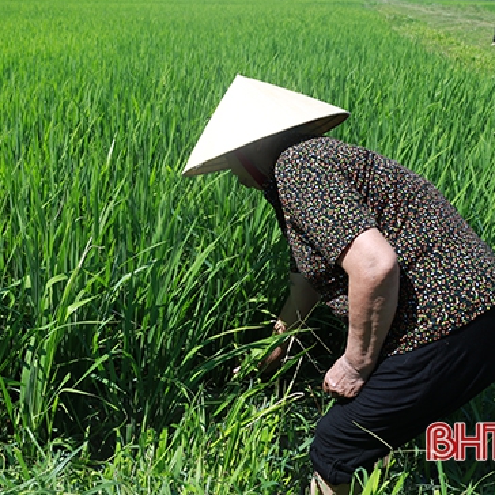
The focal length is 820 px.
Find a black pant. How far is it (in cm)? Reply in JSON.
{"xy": [414, 393], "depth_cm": 192.9}
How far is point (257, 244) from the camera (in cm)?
266.6
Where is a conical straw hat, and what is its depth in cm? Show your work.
Location: (257, 121)
Edge pixels: (182, 170), (340, 108)
Apparent span = sqrt((340 - 182)^2 + (170 - 108)^2) = 170 px
True span ≈ 43.1 cm
Depth = focal length * true span / apparent span = 820 * 43.1 / 170 = 207.9 cm
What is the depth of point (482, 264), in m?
1.927
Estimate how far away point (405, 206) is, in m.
1.943
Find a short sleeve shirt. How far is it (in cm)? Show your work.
Location: (403, 219)
Edge pixels: (280, 157), (482, 312)
Apparent span = sqrt((482 - 280)^2 + (312 - 157)^2) = 255 px
True span ≈ 59.8 cm
Depth = focal length * true span / apparent span = 820 * 59.8 / 255 = 192.3 cm
